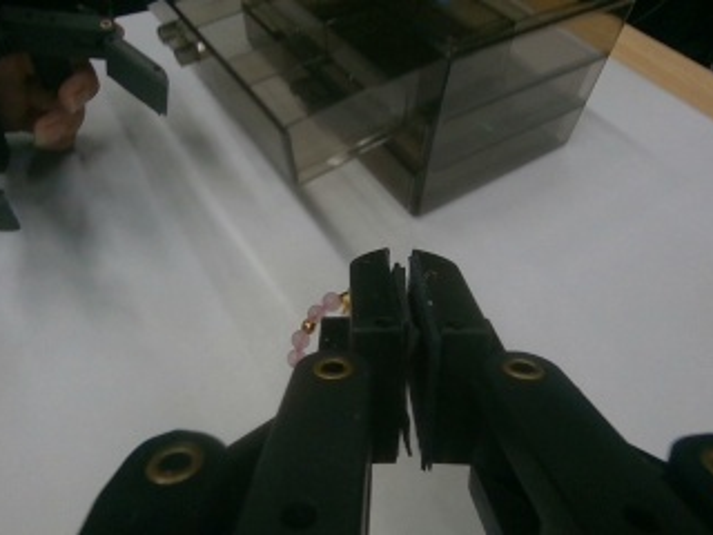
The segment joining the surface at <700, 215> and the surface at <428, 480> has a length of 24.2 cm.
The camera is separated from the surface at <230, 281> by 26.4 cm.
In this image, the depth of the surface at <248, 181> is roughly 31.0 cm.
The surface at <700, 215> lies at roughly 30.3 cm from the camera.
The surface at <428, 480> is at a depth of 20.7 cm.
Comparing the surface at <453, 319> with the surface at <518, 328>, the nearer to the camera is the surface at <453, 319>.
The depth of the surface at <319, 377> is 7.0 cm.
